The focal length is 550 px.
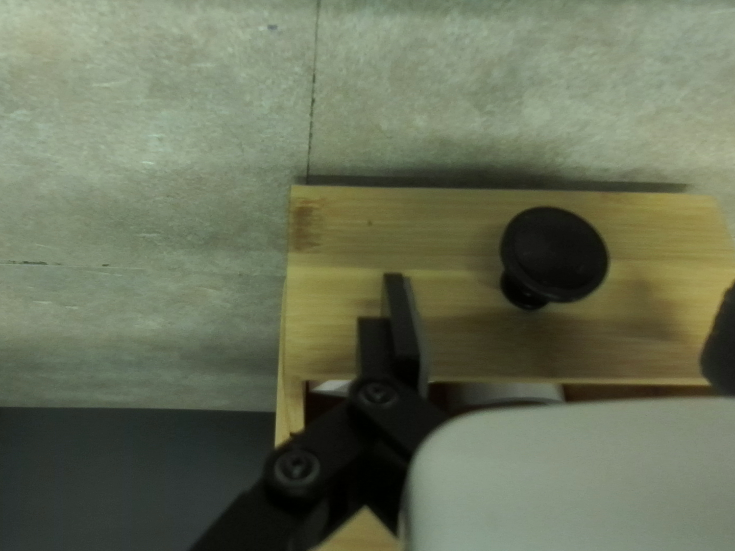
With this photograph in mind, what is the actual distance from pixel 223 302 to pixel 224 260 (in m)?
0.05

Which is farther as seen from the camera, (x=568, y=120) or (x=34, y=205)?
(x=34, y=205)

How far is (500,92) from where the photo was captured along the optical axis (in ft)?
0.55

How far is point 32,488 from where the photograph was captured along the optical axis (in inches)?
19.86

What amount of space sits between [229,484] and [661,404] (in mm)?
515

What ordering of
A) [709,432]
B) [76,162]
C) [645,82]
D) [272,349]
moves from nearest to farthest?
1. [709,432]
2. [645,82]
3. [76,162]
4. [272,349]

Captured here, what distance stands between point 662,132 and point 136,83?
16.8 centimetres

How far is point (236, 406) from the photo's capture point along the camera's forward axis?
0.52m

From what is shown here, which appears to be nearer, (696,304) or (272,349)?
(696,304)

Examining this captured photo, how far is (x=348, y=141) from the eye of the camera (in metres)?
0.18

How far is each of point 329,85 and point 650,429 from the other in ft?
0.41

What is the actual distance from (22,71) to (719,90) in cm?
20.6

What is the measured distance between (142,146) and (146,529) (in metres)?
0.45

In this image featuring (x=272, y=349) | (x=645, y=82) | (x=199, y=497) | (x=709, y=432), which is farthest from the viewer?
(x=199, y=497)

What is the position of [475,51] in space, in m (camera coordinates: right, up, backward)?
(0.030, 0.062, -0.154)

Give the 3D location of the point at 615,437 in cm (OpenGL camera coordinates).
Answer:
(3.4, -2.3, -7.8)

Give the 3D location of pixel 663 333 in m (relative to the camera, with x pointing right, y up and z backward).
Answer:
(0.095, -0.019, -0.184)

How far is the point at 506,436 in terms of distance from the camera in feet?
0.26

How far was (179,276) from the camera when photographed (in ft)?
0.89

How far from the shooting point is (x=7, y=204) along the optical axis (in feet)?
0.69

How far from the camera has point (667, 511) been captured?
6.8cm

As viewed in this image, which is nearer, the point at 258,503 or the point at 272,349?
the point at 258,503

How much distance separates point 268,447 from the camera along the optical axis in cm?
54.6
